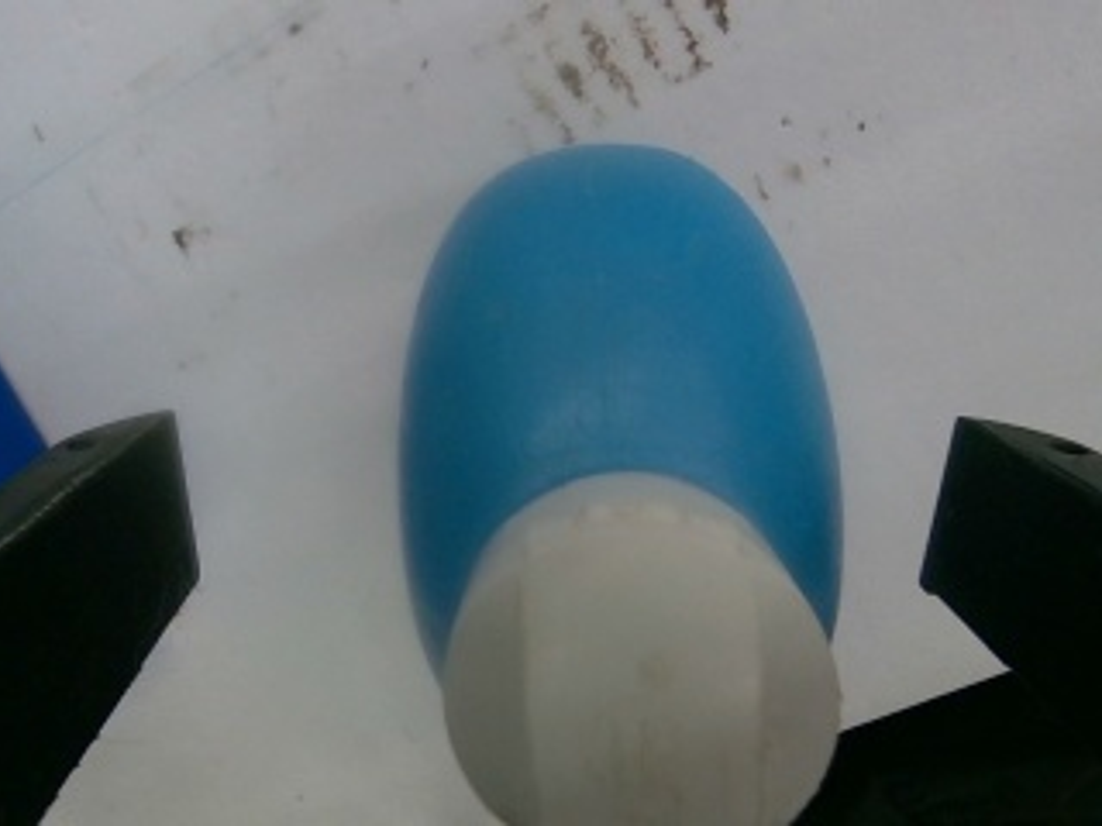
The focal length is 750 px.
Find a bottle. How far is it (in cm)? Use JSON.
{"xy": [621, 504], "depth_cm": 6.3}
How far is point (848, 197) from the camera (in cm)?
22.4
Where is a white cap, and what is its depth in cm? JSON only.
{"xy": [642, 672], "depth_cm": 5.7}
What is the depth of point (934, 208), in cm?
22.2
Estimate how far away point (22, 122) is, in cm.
24.5
